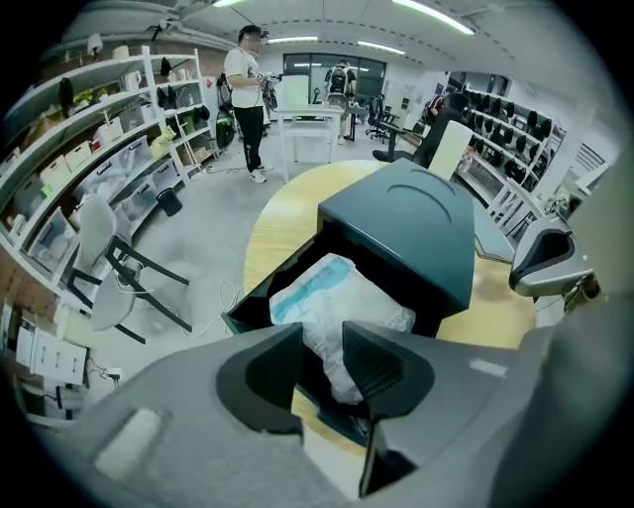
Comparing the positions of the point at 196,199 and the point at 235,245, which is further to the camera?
the point at 196,199

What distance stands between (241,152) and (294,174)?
4.875ft

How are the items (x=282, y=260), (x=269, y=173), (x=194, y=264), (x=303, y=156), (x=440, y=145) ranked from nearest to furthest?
(x=282, y=260) < (x=440, y=145) < (x=194, y=264) < (x=269, y=173) < (x=303, y=156)

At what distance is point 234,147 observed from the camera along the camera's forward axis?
98.98 inches

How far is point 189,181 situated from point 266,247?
2.56 metres

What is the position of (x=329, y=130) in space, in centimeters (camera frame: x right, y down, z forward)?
(9.7, -116.4, 121.8)

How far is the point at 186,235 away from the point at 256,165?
1043mm

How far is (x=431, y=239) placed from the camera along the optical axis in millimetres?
111

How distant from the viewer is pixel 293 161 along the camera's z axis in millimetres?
2050

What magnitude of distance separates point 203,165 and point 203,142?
1.343 feet

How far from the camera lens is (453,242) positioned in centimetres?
11.1

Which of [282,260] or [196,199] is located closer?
[282,260]

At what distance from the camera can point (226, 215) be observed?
128.1 cm

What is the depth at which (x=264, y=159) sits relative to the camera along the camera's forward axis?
6.815ft

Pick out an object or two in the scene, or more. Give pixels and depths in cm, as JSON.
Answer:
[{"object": "white desk", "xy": [303, 123], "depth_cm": 138.9}]

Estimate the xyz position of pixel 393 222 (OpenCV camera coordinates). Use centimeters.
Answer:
(6.4, -2.4, 11.9)

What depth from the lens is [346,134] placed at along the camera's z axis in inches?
122.02

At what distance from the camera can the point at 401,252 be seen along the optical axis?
10.2 centimetres
